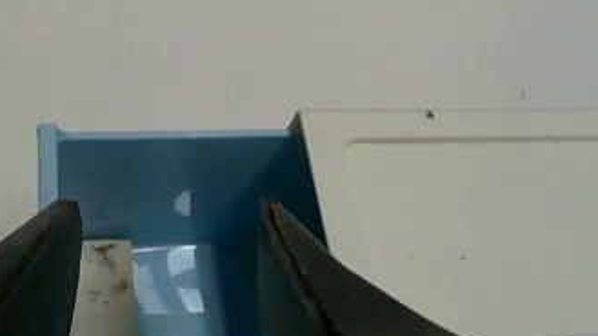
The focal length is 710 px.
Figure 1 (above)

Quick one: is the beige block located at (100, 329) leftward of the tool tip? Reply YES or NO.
YES
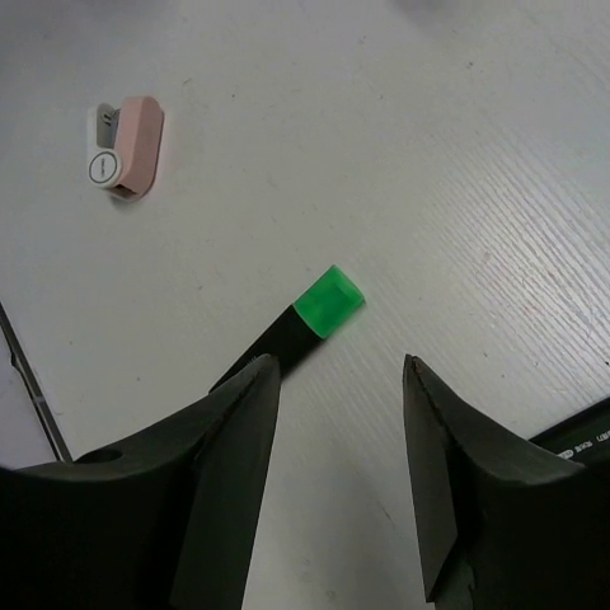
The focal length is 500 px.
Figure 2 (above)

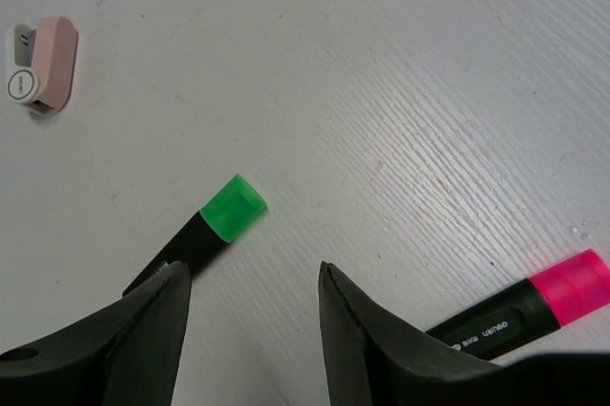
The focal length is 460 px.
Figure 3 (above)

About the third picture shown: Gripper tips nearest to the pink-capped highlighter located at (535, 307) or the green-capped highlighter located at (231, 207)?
green-capped highlighter
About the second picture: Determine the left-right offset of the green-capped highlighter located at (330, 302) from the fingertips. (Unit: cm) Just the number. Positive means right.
-1.1
